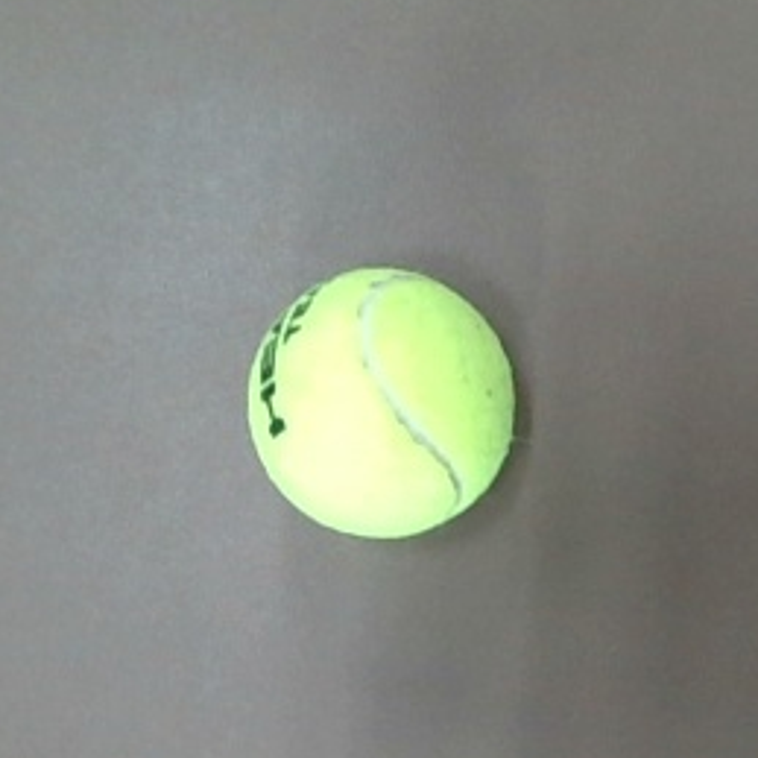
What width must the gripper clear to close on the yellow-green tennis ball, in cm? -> about 6.4 centimeters
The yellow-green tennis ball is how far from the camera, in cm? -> about 25.9 centimeters
